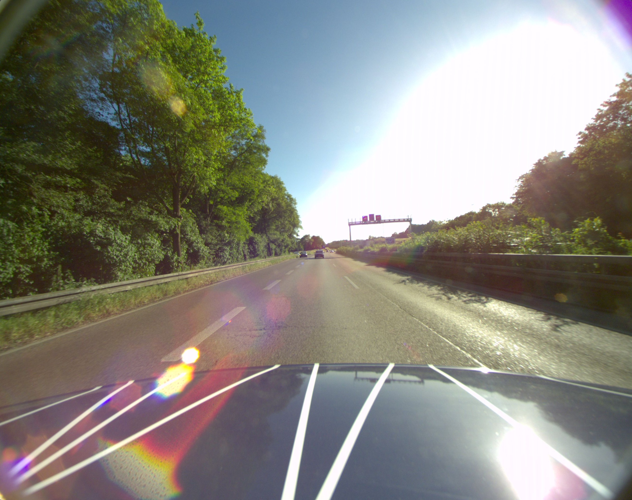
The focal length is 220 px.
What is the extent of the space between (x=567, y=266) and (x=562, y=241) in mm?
3136

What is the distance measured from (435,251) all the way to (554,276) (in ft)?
19.8

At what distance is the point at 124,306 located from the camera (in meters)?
6.49

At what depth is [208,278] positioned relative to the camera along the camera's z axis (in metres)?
11.8

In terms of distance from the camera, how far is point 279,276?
14923 millimetres

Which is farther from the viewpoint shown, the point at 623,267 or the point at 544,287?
the point at 544,287

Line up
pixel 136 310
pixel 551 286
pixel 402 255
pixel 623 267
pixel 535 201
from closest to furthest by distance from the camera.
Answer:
1. pixel 623 267
2. pixel 551 286
3. pixel 136 310
4. pixel 402 255
5. pixel 535 201

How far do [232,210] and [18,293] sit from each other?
13.2 metres

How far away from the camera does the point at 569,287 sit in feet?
18.2

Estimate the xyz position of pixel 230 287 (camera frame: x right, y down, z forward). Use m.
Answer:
(-4.26, 1.71, 10.91)

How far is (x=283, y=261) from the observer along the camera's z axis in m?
33.0

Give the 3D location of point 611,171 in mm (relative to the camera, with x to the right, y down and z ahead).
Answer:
(28136, -7678, 21199)

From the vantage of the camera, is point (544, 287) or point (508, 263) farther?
point (508, 263)

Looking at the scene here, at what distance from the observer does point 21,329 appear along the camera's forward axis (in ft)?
14.0

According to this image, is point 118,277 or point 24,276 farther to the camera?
point 118,277

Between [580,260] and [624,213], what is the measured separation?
32.6 meters

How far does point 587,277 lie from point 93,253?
15745 mm

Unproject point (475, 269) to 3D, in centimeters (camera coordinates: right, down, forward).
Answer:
(631, 67, 885)

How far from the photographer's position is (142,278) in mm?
10641

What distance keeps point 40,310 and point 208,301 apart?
3.77m

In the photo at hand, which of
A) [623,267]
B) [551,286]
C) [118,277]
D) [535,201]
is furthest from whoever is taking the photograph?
[535,201]

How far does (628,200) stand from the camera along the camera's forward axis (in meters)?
24.1

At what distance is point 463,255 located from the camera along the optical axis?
10175mm
